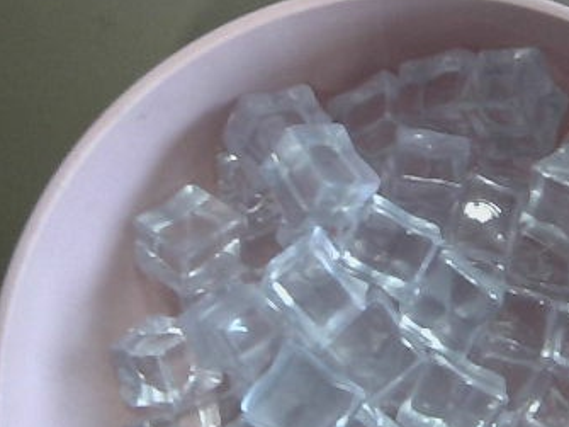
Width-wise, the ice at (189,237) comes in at 33 millimetres.
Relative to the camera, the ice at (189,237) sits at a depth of 232 millimetres.
